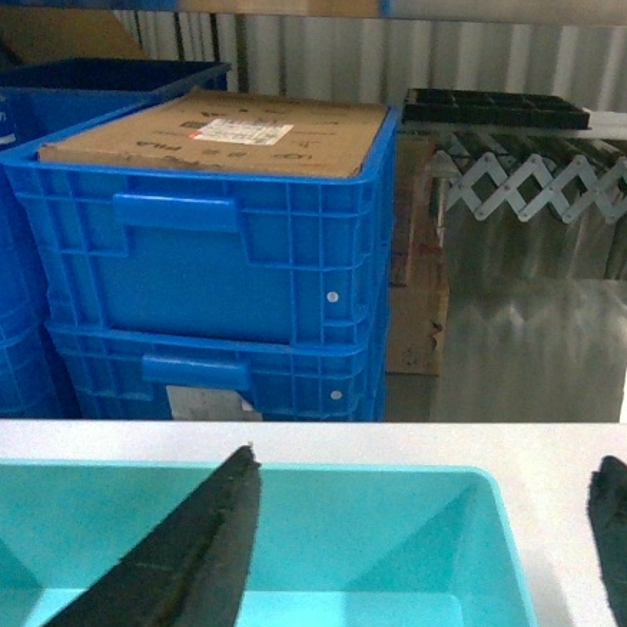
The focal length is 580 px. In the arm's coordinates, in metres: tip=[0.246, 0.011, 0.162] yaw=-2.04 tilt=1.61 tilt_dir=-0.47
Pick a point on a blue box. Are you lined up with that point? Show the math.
Blue box: at (377, 554)
Where the gripper would land, going straight down: below the image
Offset right in the image ~ -0.001 m
Offset up in the image ~ 0.170 m
Image right, in the arm's axes = (cos(yaw), sin(yaw)) = (cos(-2.04), sin(-2.04)) = (-0.452, -0.892)
Image up, in the arm's axes = (-sin(yaw), cos(yaw)) = (0.892, -0.452)
Move = offset right * image right + offset up * image up = -0.001 * (-0.452, -0.892) + 0.170 * (0.892, -0.452) = (0.152, -0.076) m
Target = tip + move = (0.246, 0.011) + (0.152, -0.076) = (0.398, -0.065) m
Distance to move = sqrt(0.152**2 + (-0.076)**2) = 0.170 m
Lined up (within 0.02 m)? 0.170 >= 0.02, so no
